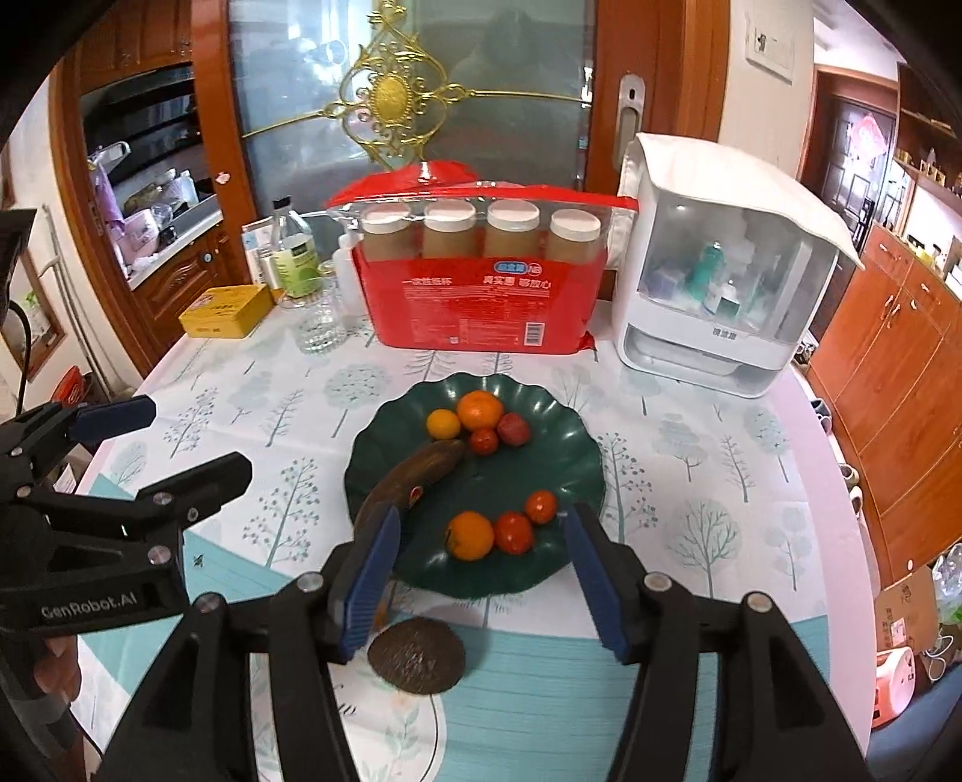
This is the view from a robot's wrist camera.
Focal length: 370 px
Q: Would a 0.051 m gap between the fingers be wide enough for the red tomato at (512,527)? (yes/no)
A: Yes.
Q: So the gripper opens to 0.02 m. Is the orange at (469,539) too wide for it? (yes/no)
A: Yes.
Q: The location of the dark green wavy plate at (559,460): how do I move the orange at (469,539) there, using the camera's left/right, up/down and forward/back?
A: 0.086 m right, 0.052 m up, 0.079 m forward.
